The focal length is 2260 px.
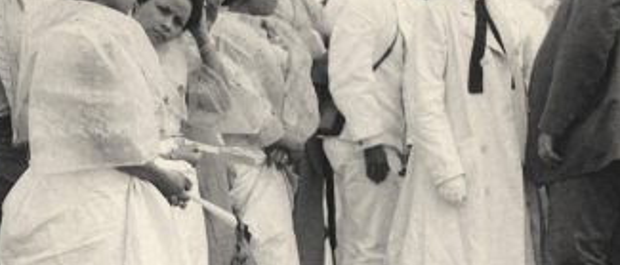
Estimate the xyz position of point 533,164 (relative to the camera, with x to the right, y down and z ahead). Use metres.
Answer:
(0.87, 0.13, 8.82)

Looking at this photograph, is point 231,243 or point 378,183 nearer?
point 231,243

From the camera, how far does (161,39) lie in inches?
313

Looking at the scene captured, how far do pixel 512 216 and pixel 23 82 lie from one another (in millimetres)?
2409

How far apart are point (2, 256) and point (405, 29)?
3254 mm

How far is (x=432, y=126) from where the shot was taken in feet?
28.8

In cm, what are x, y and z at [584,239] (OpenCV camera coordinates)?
(101, 39, 829)

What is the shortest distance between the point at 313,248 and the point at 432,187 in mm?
1467

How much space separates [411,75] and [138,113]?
2.47 metres

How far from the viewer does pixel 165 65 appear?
796 centimetres

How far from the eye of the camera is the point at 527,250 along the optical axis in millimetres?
9023

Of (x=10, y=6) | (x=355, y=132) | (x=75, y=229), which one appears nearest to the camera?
(x=75, y=229)

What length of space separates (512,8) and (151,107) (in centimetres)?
427

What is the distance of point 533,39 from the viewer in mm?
9774

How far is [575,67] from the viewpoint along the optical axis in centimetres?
828

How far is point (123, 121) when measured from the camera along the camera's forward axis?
21.7ft

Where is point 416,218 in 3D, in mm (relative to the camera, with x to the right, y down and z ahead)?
(422, 339, 8931)

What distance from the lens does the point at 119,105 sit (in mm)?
6624

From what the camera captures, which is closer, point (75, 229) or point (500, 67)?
point (75, 229)

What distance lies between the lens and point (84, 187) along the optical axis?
6703mm

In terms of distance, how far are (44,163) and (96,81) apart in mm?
300

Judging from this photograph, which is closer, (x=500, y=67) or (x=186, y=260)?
(x=186, y=260)

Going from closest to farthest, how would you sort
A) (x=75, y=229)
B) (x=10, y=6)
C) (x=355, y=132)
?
(x=75, y=229), (x=10, y=6), (x=355, y=132)
